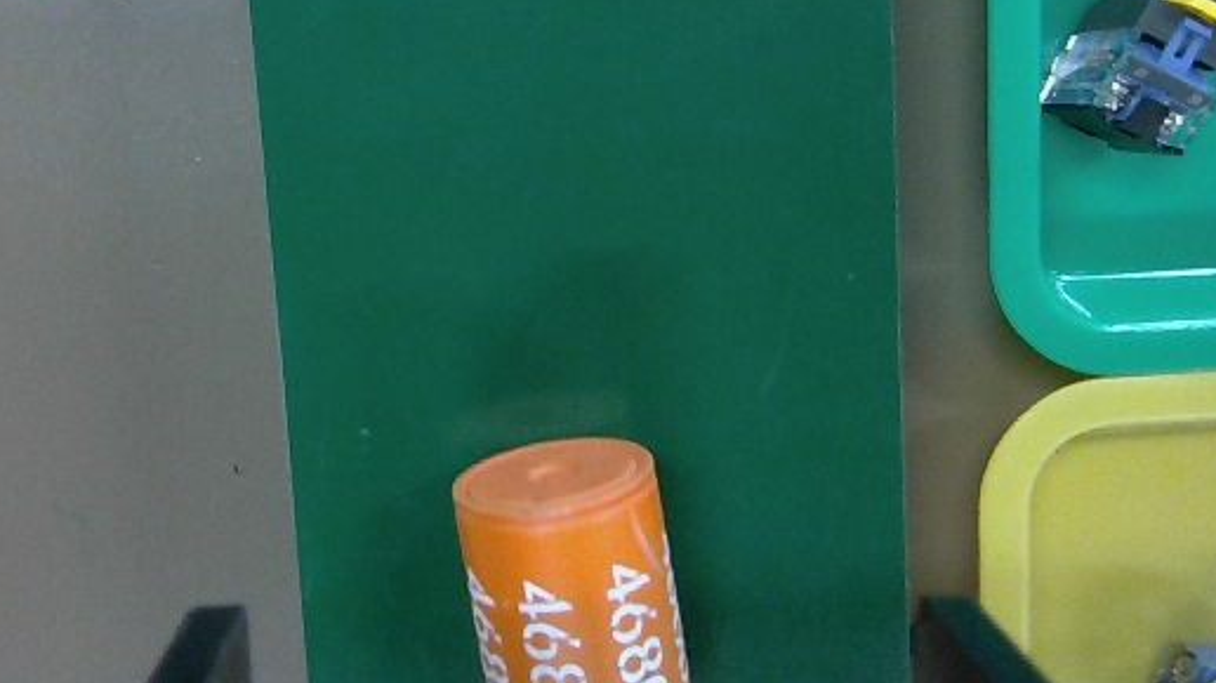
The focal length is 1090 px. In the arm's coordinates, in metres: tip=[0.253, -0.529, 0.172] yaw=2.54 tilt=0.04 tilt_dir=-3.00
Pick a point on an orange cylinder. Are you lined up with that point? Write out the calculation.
Orange cylinder: pixel (562, 516)
Going straight down, the gripper lands at: (549, 517)
Error right in the image ≈ 0.002 m
Error up in the image ≈ 0.000 m
Image right, in the arm's axes = (cos(yaw), sin(yaw)) = (cos(2.54), sin(2.54)) = (-0.824, 0.566)
Image up, in the arm's axes = (-sin(yaw), cos(yaw)) = (-0.566, -0.824)
Move = error right × image right + error up × image up = 0.002 × (-0.824, 0.566) + 0.000 × (-0.566, -0.824) = (-0.002, 0.001) m
Target = tip + move = (0.253, -0.529) + (-0.002, 0.001) = (0.251, -0.528) m
Distance to move = √((-0.002)² + 0.001²) = 0.002 m
Lined up (within 0.02 m)? 0.002 < 0.02, so yes
